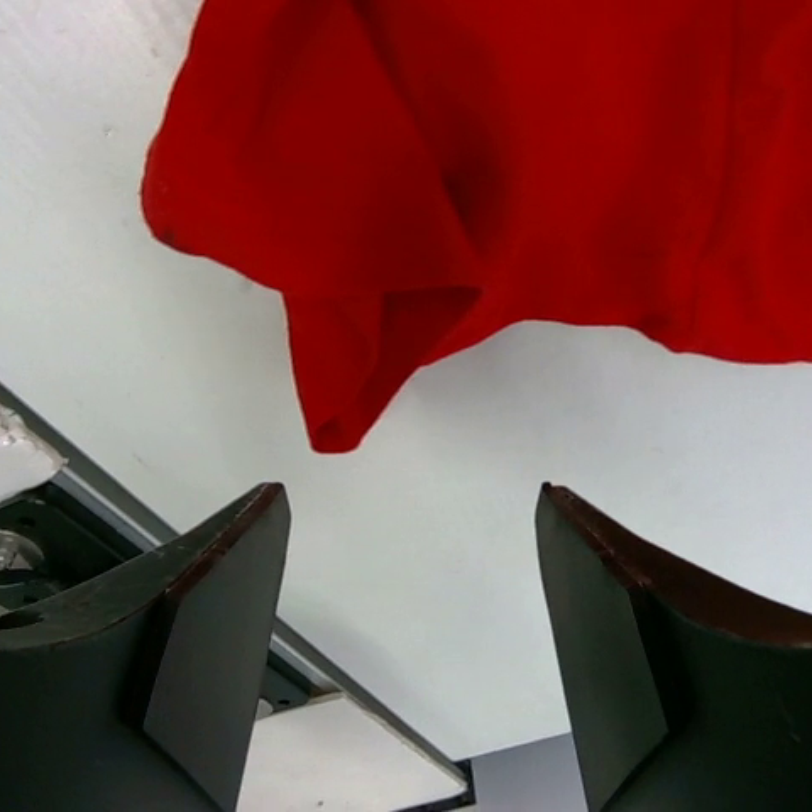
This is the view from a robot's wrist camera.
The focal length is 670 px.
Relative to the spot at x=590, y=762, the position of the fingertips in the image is higher.
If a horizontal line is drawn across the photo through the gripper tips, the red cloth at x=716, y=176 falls above it.
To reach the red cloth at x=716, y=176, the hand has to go right.
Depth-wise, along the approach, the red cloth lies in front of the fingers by 8.3 centimetres.
